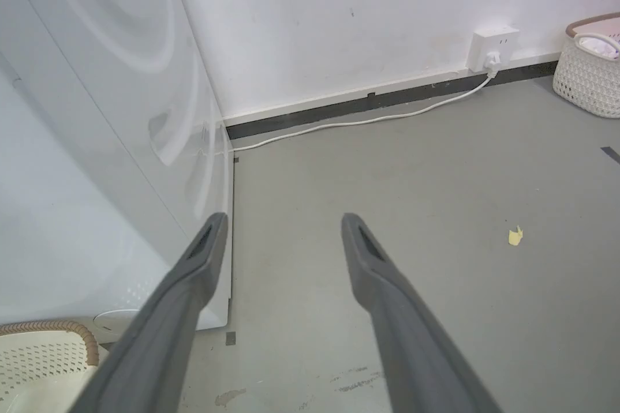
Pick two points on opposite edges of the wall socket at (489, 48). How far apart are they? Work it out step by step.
True size: about 10.4 cm
Edge pixels: (471, 44), (511, 54)
Size in the image = sqrt((511 - 471)^2 + (54 - 44)^2) = 41 px
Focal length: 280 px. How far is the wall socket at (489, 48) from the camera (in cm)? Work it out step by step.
Depth = focal length * true size / size in the image = 280 * 10.4 / 41 = 71.0 cm
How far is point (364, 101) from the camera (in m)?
0.745
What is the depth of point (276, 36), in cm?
62.7
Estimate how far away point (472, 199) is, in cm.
53.8
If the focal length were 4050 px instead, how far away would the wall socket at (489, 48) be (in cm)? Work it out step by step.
Depth = focal length * true size / size in the image = 4050 * 10.4 / 41 = 1027.3 cm
